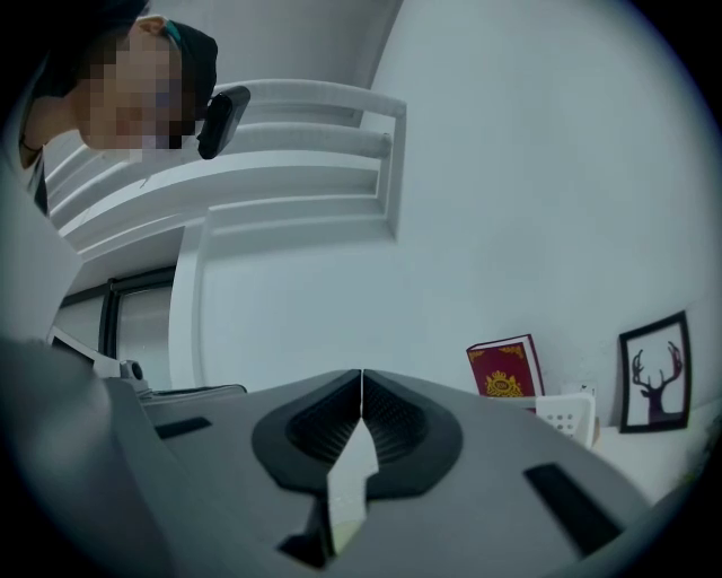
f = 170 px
[INFO] distance camera to the red book at (503, 367): 29.6 cm
[INFO] the spot at pixel (368, 296) z-depth: 68.2 cm
[INFO] distance camera to the spot at pixel (226, 201): 66.5 cm
[INFO] farther from lens, the spot at pixel (393, 286) or the spot at pixel (504, 306): The spot at pixel (393, 286)
[INFO] measured depth of the spot at pixel (496, 172): 31.8 cm
[INFO] the spot at pixel (408, 317) depth (from camera): 69.2 cm
[INFO] the spot at pixel (300, 237) camera range: 70.4 cm
